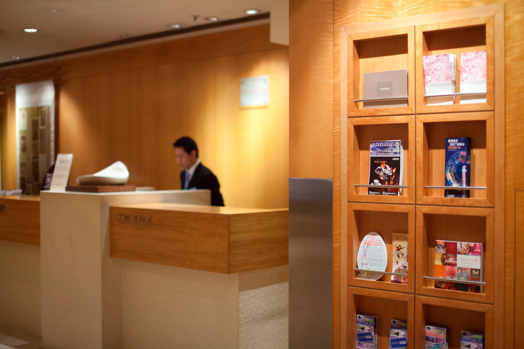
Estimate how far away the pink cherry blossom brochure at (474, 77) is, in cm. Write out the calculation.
Edges: (473, 51), (473, 103)
Physical span ≈ 21.4 cm
Span in pixels = 103 − 51 = 52 px
Focal length ≈ 430 px
Distance = focal length × physical span ÷ span in pixels = 430 × 21.4 ÷ 52 = 177.0 cm
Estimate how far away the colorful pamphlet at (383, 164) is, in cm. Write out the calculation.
Edges: (387, 140), (384, 194)
Physical span ≈ 24.8 cm
Span in pixels = √((387 − 384)² + (194 − 140)²) = 54 px
Distance = focal length × physical span ÷ span in pixels = 430 × 24.8 ÷ 54 = 197.5 cm
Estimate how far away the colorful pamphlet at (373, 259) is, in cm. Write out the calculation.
Edges: (373, 231), (372, 280)
Physical span ≈ 22.9 cm
Span in pixels = √((373 − 372)² + (280 − 231)²) = 49 px
Distance = focal length × physical span ÷ span in pixels = 430 × 22.9 ÷ 49 = 201.0 cm
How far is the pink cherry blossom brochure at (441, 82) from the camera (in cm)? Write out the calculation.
Edges: (439, 54), (441, 104)
Physical span ≈ 21.5 cm
Span in pixels = √((441 − 439)² + (104 − 54)²) = 50 px
Distance = focal length × physical span ÷ span in pixels = 430 × 21.5 ÷ 50 = 184.9 cm
